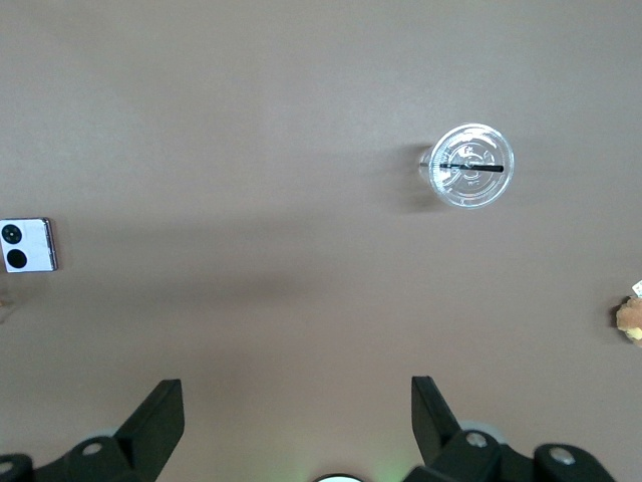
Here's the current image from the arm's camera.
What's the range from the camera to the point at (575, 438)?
The camera is separated from the point at (575, 438) by 0.668 m.
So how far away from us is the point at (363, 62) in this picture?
The point at (363, 62) appears at a camera distance of 0.555 m.
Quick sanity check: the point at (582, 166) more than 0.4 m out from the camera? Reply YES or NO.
YES
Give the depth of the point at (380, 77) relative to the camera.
The camera is separated from the point at (380, 77) by 0.559 m.
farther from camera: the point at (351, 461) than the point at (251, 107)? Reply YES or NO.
YES
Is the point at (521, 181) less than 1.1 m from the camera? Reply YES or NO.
YES
